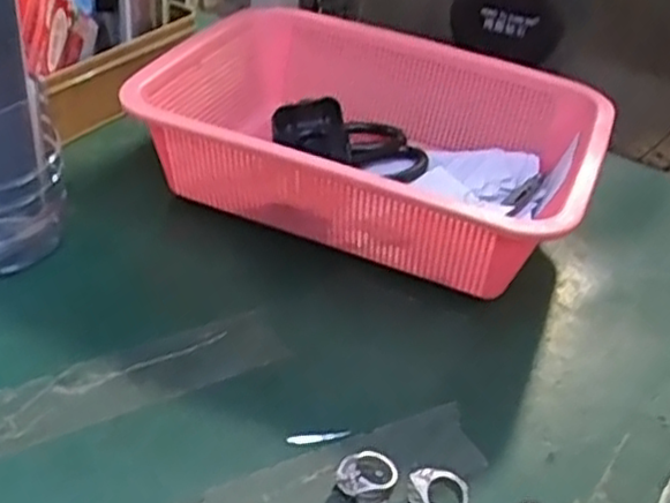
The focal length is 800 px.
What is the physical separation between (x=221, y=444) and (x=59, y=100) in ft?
0.97

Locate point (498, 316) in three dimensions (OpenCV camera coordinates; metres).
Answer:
(0.102, 0.040, 0.500)

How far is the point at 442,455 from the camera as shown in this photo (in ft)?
1.33

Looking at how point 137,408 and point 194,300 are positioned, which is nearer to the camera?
point 137,408

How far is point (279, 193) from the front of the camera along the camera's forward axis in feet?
1.66

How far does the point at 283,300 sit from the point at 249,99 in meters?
0.23

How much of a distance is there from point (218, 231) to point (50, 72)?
0.566 ft

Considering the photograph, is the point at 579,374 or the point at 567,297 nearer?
the point at 579,374

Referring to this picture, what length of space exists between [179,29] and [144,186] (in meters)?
0.17

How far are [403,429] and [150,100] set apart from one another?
10.60 inches

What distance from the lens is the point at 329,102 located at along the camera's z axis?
0.58 m

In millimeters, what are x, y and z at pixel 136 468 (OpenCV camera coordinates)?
(-94, 103, 381)

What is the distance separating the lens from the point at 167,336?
45.3 cm

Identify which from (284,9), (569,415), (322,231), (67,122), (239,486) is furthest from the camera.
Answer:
(284,9)

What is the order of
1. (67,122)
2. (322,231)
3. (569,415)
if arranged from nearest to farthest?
(569,415)
(322,231)
(67,122)

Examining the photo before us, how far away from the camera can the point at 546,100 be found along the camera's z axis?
0.58 meters

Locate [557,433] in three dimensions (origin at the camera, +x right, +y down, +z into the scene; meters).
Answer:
(0.117, 0.096, 0.425)

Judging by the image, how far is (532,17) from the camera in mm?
650

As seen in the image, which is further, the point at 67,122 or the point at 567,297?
the point at 67,122

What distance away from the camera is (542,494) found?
398 mm

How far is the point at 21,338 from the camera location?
1.457ft

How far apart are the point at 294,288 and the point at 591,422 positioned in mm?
187

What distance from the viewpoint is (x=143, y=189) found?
569 millimetres
